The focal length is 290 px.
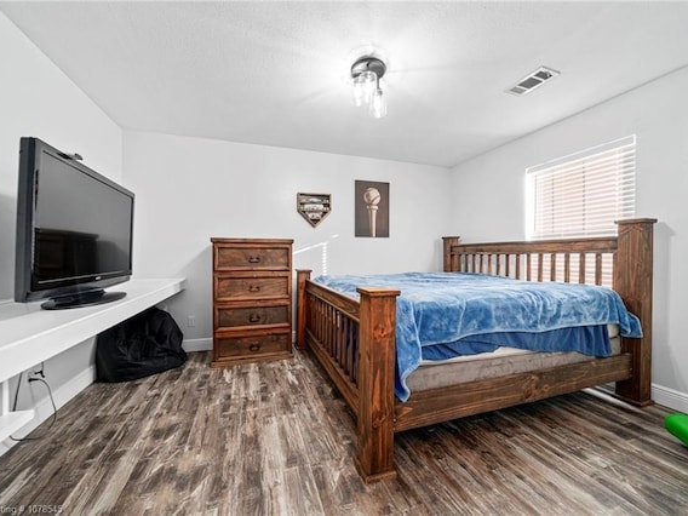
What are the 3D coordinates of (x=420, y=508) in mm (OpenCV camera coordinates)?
(316, 1037, 1222)

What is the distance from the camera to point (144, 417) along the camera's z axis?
5.78 ft

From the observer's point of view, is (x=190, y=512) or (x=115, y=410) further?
(x=115, y=410)

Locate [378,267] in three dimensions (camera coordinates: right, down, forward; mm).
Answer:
(434, 117, 3750)

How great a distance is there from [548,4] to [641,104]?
134cm

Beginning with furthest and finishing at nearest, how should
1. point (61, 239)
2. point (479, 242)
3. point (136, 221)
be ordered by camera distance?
point (479, 242) > point (136, 221) > point (61, 239)

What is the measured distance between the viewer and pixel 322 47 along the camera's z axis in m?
1.71

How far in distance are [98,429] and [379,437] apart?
1.63 meters

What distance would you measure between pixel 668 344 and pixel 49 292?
3.68 metres

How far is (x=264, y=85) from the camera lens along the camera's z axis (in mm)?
2086

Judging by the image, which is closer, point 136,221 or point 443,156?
point 136,221

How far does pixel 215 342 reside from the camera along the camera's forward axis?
256 centimetres

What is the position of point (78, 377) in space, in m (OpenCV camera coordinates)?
(-1.93, 0.87, 2.03)

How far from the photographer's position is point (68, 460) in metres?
1.39

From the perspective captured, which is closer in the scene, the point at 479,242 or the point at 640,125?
the point at 640,125

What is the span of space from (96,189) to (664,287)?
3735 millimetres

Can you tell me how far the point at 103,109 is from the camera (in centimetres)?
239

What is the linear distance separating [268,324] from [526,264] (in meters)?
2.61

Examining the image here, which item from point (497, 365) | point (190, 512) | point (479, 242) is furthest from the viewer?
point (479, 242)

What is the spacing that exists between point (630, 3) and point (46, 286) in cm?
312

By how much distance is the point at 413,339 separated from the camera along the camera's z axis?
56.4 inches

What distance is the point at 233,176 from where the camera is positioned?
3114mm

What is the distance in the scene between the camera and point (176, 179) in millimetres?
2928
